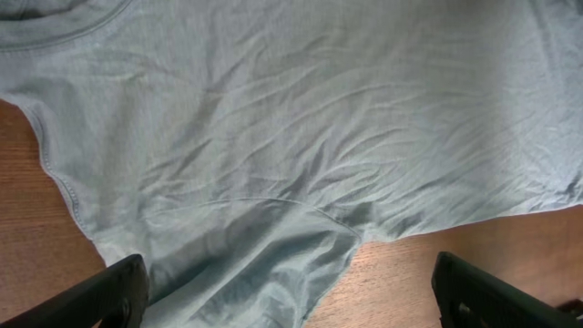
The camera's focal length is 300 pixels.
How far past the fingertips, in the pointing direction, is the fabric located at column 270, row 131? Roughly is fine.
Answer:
Around 15cm.
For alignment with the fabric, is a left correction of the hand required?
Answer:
Yes.
